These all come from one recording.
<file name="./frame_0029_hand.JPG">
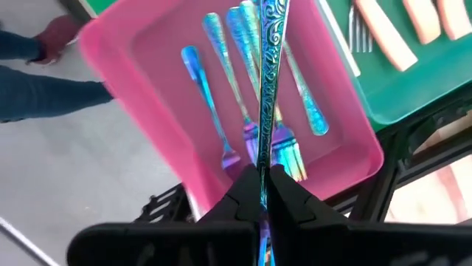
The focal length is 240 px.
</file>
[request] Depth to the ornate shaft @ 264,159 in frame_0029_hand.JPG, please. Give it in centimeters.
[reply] ~10.4 centimeters
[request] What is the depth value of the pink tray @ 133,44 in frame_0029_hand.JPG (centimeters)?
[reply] ~26.5 centimeters
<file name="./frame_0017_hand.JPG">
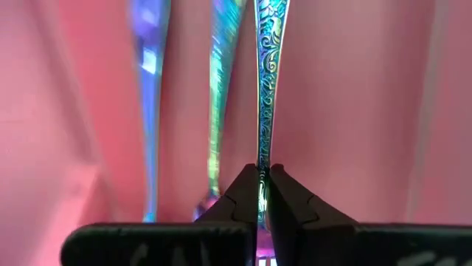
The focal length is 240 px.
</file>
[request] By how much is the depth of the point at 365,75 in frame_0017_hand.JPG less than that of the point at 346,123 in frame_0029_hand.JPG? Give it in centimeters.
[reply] 18.5 centimeters
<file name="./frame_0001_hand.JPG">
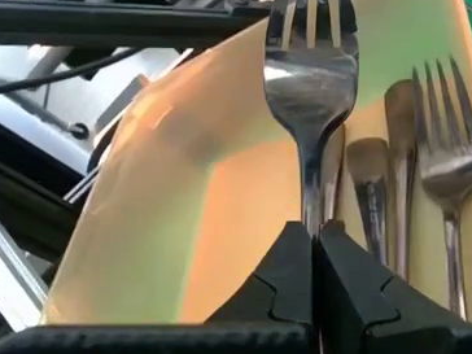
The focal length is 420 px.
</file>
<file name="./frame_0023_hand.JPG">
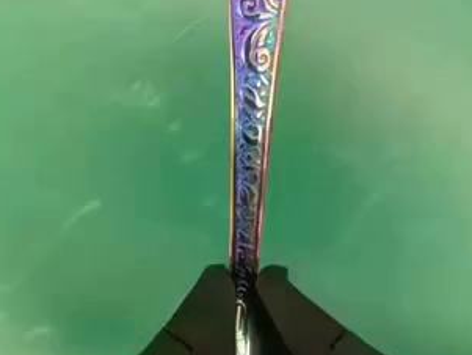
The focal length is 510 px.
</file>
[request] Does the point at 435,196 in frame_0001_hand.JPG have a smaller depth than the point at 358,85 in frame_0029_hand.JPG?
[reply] yes
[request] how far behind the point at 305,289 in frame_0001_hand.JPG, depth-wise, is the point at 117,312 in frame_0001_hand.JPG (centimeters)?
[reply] ~16.2 centimeters
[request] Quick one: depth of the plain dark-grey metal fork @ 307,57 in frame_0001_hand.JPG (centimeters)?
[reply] ~11.4 centimeters
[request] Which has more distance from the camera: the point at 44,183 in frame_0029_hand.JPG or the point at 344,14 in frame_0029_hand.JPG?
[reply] the point at 44,183 in frame_0029_hand.JPG
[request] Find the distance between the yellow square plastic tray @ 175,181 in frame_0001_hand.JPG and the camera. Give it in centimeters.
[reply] ~27.4 centimeters
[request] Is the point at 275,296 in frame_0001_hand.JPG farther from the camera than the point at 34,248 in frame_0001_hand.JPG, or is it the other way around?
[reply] the point at 34,248 in frame_0001_hand.JPG
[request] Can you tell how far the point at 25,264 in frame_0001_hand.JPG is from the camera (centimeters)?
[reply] ~26.8 centimeters
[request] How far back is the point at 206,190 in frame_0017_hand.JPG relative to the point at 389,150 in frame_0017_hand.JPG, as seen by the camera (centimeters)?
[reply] ~2.9 centimeters
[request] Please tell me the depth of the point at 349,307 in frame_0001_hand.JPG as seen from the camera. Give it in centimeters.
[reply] ~6.9 centimeters
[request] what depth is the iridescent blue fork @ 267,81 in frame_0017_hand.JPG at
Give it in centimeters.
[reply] ~9.4 centimeters
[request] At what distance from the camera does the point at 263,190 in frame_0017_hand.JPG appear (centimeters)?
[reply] ~9.7 centimeters
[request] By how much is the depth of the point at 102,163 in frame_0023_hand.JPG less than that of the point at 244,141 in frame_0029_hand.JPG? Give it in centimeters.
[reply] 17.5 centimeters
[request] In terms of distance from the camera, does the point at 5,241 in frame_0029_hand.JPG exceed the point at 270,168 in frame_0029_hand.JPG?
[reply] yes
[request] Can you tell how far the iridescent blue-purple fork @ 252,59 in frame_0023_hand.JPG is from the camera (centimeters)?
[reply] ~10.8 centimeters
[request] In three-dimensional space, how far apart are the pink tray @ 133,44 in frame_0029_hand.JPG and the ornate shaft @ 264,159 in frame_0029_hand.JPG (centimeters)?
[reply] ~23.4 centimeters
